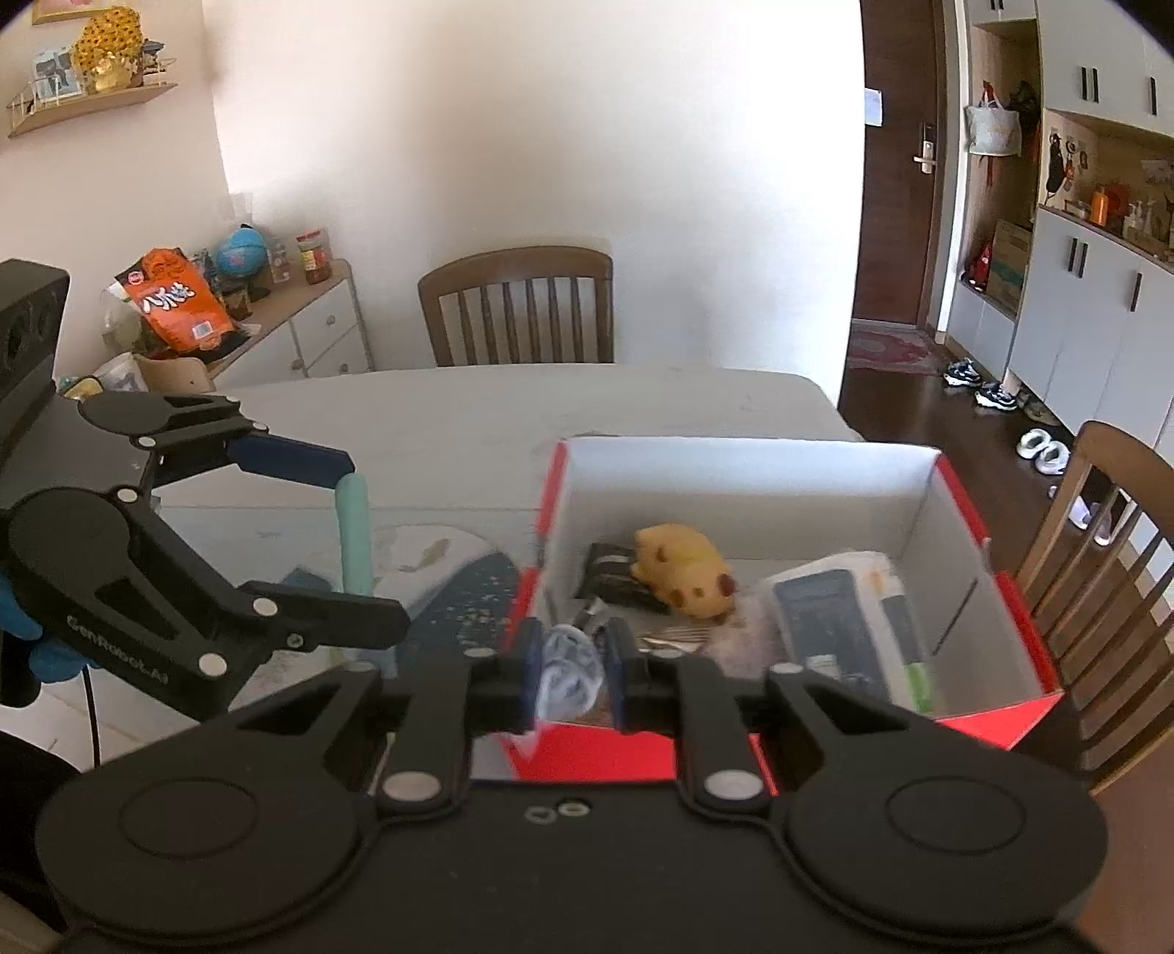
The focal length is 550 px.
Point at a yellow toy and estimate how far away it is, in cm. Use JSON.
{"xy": [679, 564], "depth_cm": 32.4}
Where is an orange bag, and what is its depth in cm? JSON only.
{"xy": [169, 289], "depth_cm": 70.7}
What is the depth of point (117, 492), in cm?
12.7
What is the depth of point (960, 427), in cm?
183.4
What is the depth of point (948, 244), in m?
2.104
